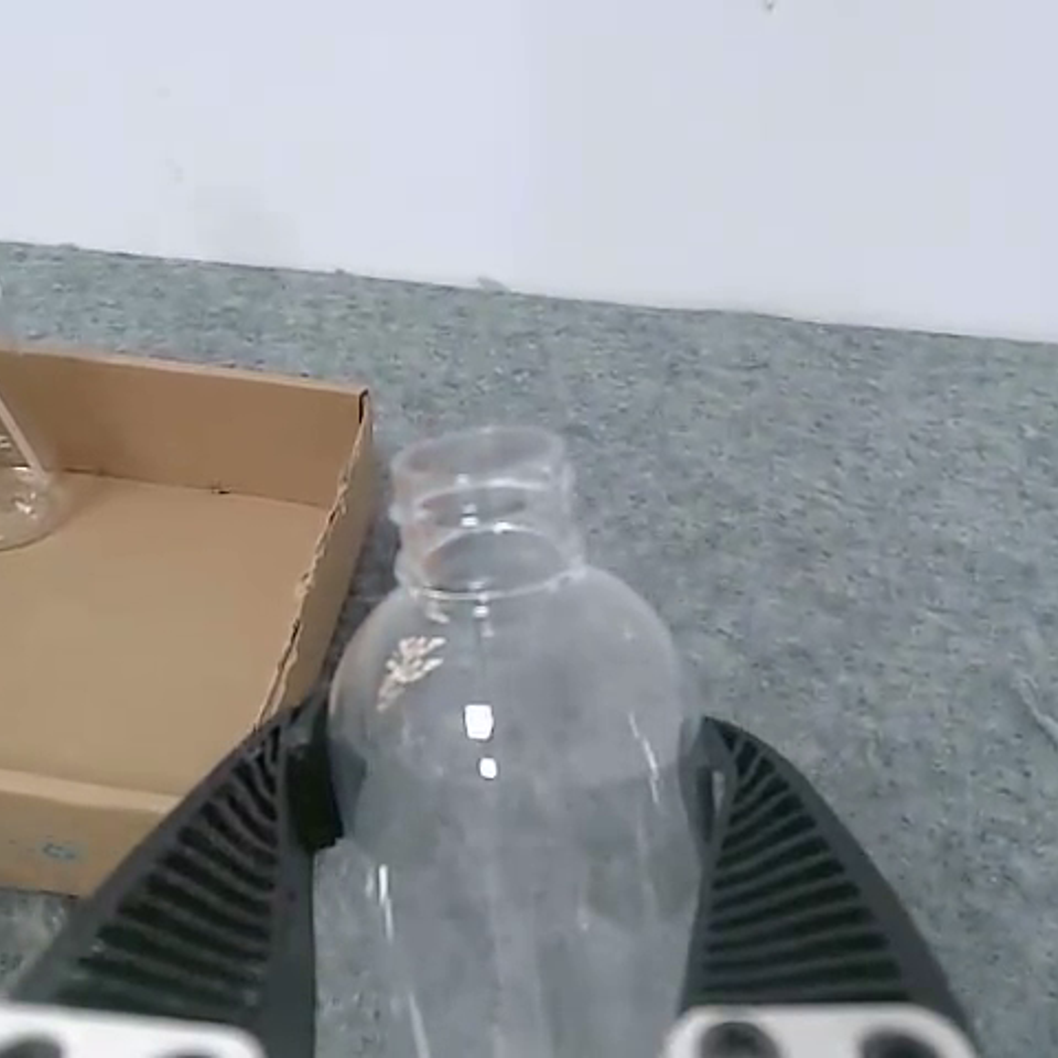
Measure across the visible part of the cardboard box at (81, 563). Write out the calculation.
True span ≈ 16.4 cm
Opposite edges: (53, 889), (100, 355)
Span in the image = √((100 − 53)² + (889 − 355)²) = 536 px
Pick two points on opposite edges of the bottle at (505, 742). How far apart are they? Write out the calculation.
True span ≈ 4.2 cm
Opposite edges: (331, 742), (691, 742)
Span in the image = 691 − 331 = 360 px
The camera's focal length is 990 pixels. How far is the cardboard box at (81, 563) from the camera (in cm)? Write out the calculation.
Depth = focal length × true span / span in the image = 990 × 16.4 / 536 = 30.3 cm
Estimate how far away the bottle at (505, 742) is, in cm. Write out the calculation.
Depth = focal length × true span / span in the image = 990 × 4.2 / 360 = 11.6 cm
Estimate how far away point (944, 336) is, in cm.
46.6
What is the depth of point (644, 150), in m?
0.422
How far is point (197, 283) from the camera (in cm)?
45.1
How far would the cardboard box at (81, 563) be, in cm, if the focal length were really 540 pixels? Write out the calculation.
Depth = focal length × true span / span in the image = 540 × 16.4 / 536 = 16.5 cm
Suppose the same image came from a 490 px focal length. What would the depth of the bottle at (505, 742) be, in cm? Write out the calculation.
Depth = focal length × true span / span in the image = 490 × 4.2 / 360 = 5.7 cm
